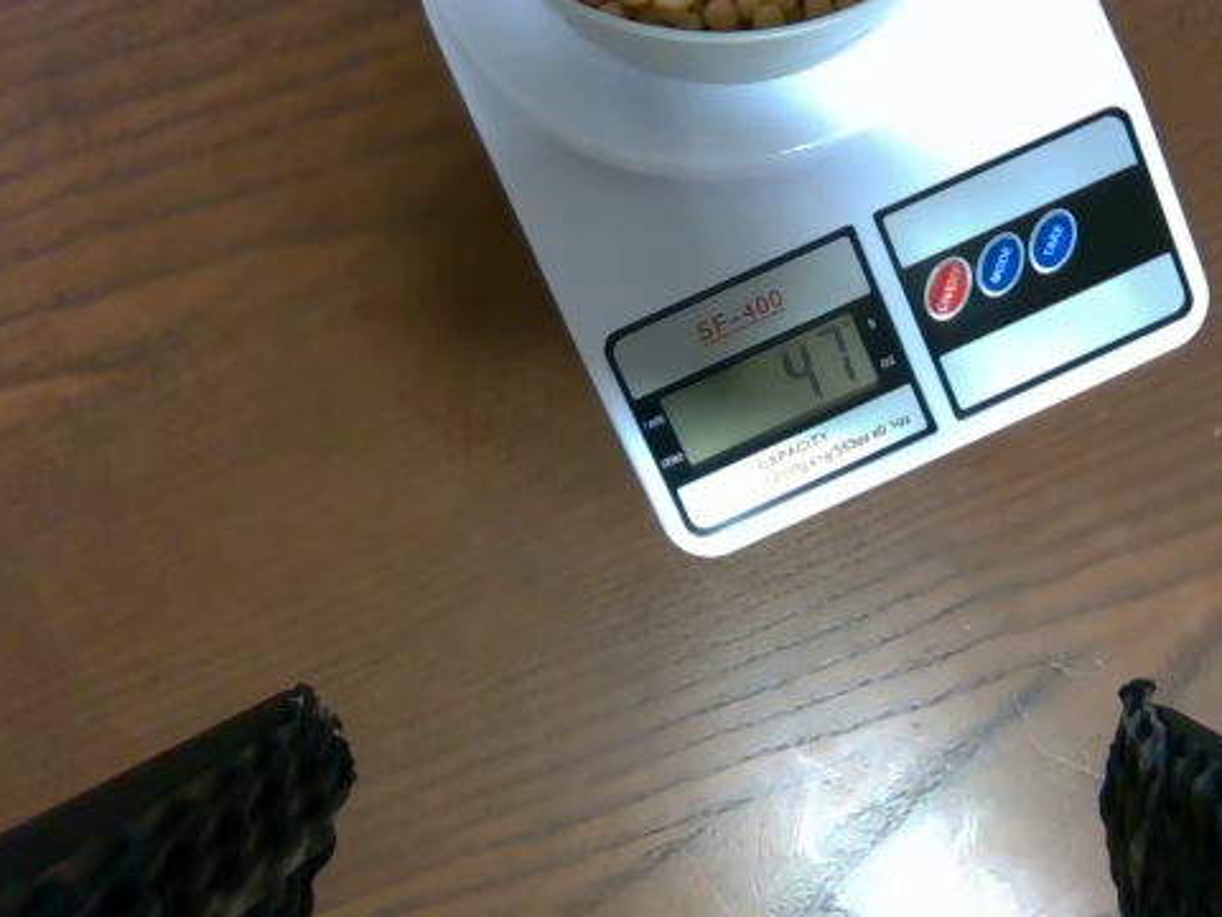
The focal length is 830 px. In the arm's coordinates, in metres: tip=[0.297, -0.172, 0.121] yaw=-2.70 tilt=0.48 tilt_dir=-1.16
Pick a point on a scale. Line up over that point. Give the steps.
Scale: pixel (1029, 357)
Where the gripper would land: (720, 594)
Gap right in the picture ≈ 0.077 m
Gap up in the picture ≈ 0.062 m
Picture right, in the arm's axes = (cos(yaw), sin(yaw)) = (cos(-2.70), sin(-2.70)) = (-0.904, -0.427)
Picture up, in the arm's axes = (-sin(yaw), cos(yaw)) = (0.427, -0.904)
Move = gap right · picture right + gap up · picture up = 0.077 · (-0.904, -0.427) + 0.062 · (0.427, -0.904) = (-0.043, -0.089) m
Goal = tip + move = (0.297, -0.172) + (-0.043, -0.089) = (0.254, -0.261) m
Length of the move = √((-0.043)² + (-0.089)²) = 0.099 m
Lined up already (within 0.02 m)? 0.099 ≥ 0.02, so no
